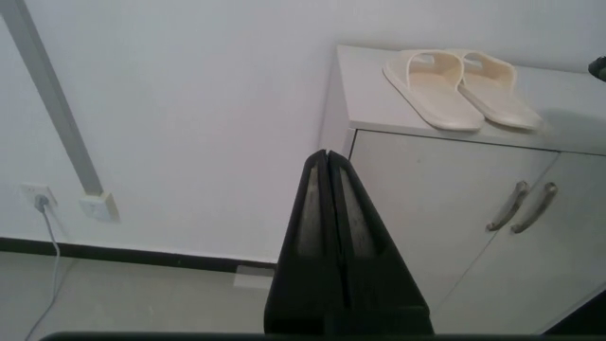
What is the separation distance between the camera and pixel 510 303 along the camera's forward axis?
481mm

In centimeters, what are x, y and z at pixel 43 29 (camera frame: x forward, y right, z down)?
(46.5, -39.3, -21.9)

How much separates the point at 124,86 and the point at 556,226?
2.174 ft

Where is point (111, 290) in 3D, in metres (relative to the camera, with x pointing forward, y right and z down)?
(0.746, -0.464, 0.288)

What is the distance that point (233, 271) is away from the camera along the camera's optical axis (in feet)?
2.651

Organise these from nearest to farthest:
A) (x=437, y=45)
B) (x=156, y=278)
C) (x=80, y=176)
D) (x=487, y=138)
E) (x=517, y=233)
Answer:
(x=487, y=138) < (x=517, y=233) < (x=437, y=45) < (x=80, y=176) < (x=156, y=278)

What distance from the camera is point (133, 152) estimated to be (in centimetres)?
59.2

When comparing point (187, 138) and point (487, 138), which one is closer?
point (487, 138)

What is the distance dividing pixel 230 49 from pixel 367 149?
12.00 inches

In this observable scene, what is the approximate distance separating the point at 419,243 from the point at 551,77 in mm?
340

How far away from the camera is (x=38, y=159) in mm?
608

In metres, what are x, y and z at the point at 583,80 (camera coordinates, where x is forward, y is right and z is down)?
(0.468, 0.442, -0.143)

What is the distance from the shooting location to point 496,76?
35.6cm

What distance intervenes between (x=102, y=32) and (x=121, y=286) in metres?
0.593

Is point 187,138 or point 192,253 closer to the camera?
point 187,138

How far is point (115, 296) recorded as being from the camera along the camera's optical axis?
737 mm

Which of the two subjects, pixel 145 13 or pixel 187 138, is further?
pixel 187 138

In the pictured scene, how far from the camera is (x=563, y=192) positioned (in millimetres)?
335

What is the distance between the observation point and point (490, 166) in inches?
12.24

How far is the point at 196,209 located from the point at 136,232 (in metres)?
0.182

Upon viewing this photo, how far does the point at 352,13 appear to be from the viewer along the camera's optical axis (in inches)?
17.69

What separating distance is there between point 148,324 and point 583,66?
3.286 ft

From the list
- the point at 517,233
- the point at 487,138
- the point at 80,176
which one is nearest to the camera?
the point at 487,138
